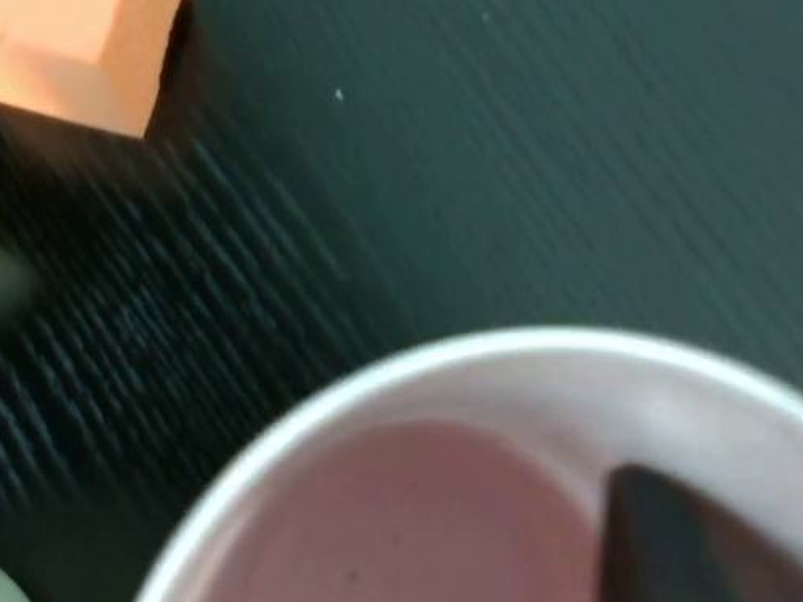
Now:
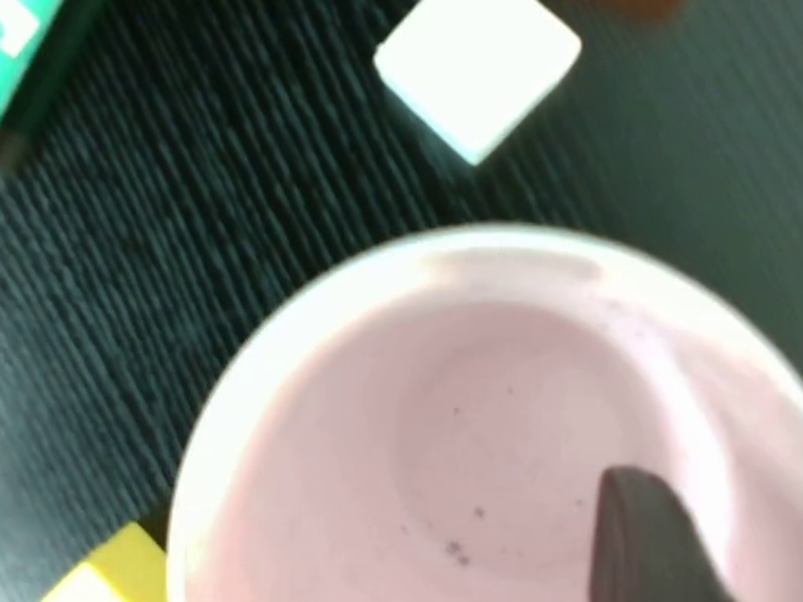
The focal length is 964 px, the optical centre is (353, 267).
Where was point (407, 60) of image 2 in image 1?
out of view
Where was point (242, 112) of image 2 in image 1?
out of view
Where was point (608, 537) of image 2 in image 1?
on the gripper
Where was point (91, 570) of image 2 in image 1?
out of view
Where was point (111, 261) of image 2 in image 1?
out of view
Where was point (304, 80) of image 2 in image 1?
out of view
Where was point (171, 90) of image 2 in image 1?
out of view
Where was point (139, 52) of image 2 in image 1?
out of view
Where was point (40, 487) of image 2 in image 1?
out of view
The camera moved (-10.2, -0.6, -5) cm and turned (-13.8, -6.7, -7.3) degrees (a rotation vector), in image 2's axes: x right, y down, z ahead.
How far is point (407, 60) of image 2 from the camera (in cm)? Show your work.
Same point in image 1: out of view, so can't triangulate
Estimated depth ≈ 24.5 cm
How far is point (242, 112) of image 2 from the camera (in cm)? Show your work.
Same point in image 1: out of view, so can't triangulate
Estimated depth ≈ 25.6 cm
